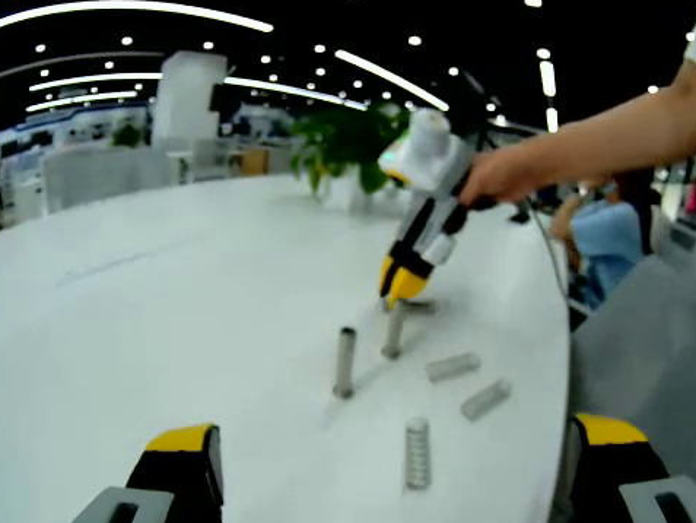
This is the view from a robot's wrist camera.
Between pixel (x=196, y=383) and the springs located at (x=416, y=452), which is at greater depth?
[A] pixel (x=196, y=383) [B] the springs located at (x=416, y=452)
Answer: [A]
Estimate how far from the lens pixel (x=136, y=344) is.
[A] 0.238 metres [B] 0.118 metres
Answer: [A]
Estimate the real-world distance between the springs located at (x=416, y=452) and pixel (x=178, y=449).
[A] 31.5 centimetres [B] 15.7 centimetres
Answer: [B]
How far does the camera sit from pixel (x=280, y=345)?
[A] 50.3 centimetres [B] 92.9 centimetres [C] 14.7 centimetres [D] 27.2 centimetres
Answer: [D]
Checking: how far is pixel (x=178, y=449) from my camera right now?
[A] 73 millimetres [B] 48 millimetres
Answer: [A]
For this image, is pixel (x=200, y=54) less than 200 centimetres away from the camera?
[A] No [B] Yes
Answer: [A]
